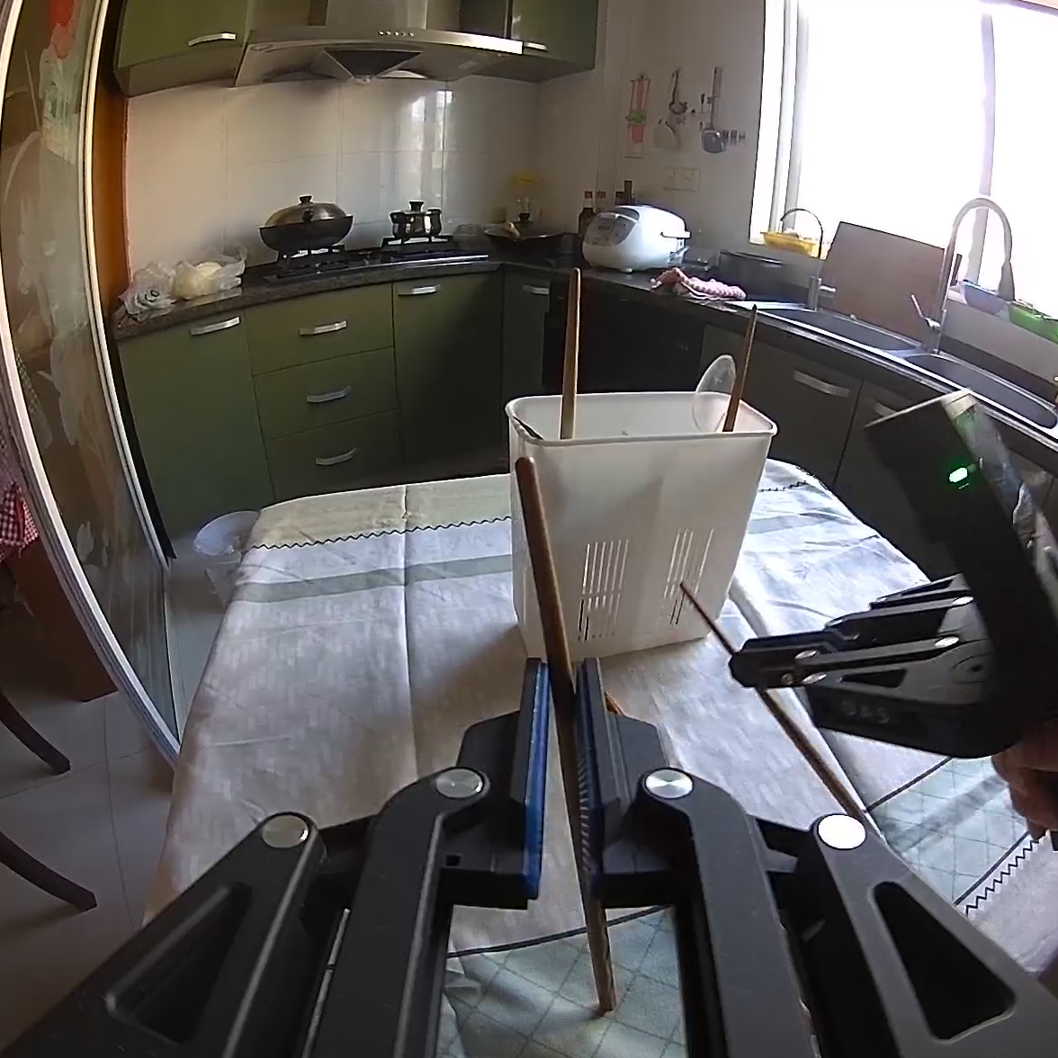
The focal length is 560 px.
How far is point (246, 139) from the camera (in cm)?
136.2
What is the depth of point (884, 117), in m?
1.054
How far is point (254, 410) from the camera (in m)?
1.477
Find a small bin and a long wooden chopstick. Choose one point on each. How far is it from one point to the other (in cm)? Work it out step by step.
Small bin: at (645, 498), depth ≈ 28.7 cm
Long wooden chopstick: at (820, 766), depth ≈ 27.9 cm
Gap in the image plane ≈ 18.8 cm
Depth gap = 28.7 − 27.9 = 0.8 cm
Total distance = √(gap in the image plane² + depth gap²) = √(18.8² + 0.8²) = 18.8 cm
